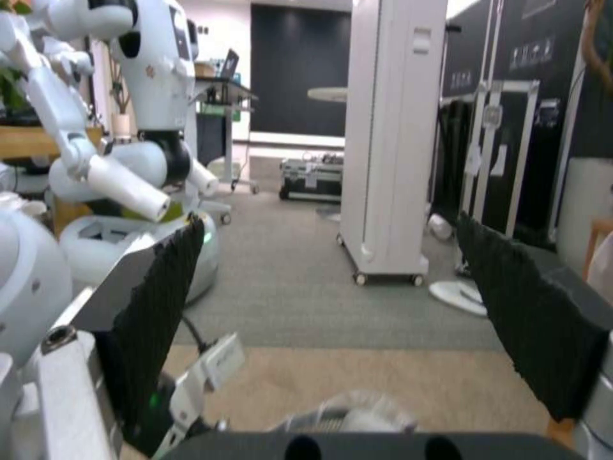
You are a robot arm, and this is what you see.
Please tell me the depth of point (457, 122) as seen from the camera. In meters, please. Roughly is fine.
Looks like 2.11 meters.
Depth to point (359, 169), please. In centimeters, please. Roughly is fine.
The depth is 150 centimeters.
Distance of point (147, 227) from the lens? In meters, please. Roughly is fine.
It's about 1.20 meters away.
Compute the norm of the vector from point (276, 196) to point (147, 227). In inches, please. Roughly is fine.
roughly 74 inches
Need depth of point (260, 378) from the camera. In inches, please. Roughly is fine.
36 inches from the camera.
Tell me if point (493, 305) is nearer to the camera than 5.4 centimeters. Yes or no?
No
